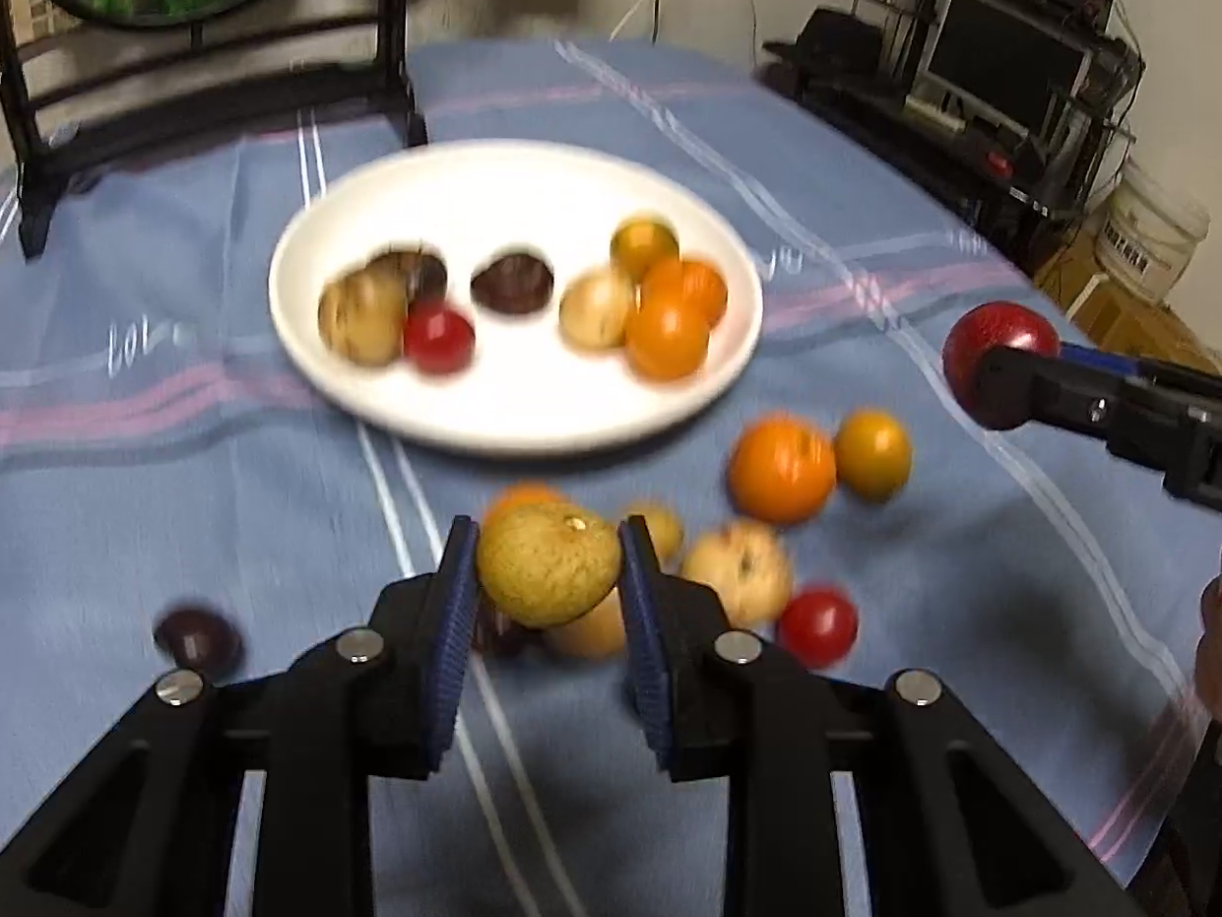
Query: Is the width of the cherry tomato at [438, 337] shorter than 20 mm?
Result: Nope.
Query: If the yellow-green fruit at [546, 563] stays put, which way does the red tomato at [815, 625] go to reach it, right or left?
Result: left
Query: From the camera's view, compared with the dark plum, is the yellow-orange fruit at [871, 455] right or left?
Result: right
